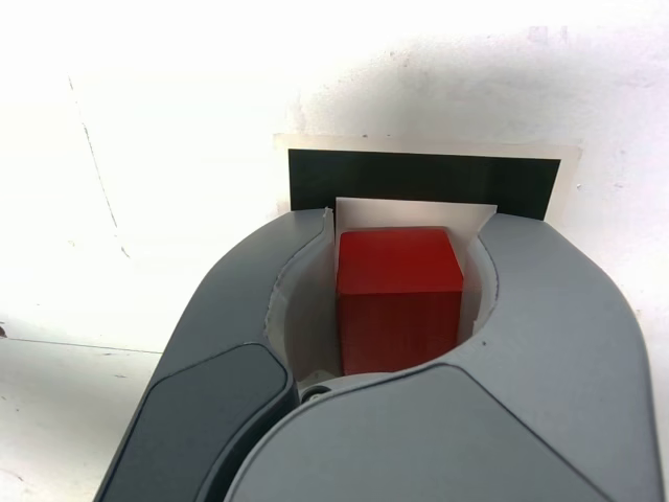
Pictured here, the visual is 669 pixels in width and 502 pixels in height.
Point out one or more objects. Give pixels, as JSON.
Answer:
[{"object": "red cube", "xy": [399, 298]}]

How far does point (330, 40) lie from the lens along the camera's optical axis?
13.2 cm

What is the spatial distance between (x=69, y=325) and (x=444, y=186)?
0.20 meters

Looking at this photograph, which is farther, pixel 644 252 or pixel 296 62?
pixel 644 252

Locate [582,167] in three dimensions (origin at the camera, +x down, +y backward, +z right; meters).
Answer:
(-0.030, -0.144, 0.089)

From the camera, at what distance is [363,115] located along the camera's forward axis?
0.14 meters

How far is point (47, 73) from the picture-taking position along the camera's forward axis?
147 mm

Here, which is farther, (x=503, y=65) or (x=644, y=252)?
(x=644, y=252)

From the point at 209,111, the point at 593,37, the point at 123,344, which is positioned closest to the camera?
the point at 593,37

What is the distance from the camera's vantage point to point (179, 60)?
0.14 metres

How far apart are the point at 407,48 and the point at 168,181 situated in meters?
0.10

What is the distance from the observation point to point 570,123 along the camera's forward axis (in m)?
0.14

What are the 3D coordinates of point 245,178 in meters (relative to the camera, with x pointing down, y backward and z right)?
(-0.029, -0.159, -0.034)

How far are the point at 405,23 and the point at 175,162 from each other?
0.10m

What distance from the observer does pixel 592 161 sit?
0.14m

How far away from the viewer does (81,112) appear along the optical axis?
0.15 meters

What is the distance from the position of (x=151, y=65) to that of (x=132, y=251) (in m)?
0.08

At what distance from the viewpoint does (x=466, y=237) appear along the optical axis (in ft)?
0.53
